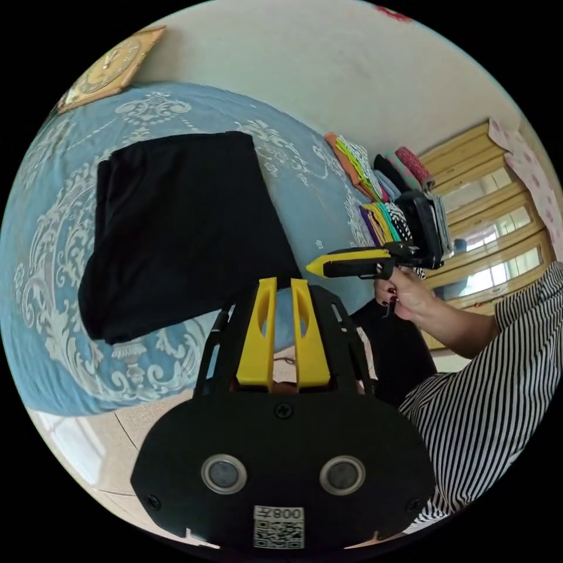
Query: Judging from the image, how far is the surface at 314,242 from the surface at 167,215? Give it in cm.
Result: 30.8 cm
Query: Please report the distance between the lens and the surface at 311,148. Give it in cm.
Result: 58.9 cm
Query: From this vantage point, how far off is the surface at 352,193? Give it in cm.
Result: 67.0 cm
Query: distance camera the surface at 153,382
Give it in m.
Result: 0.139 m
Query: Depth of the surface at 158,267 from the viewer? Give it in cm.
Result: 16.7 cm
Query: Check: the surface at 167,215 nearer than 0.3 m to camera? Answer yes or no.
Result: yes
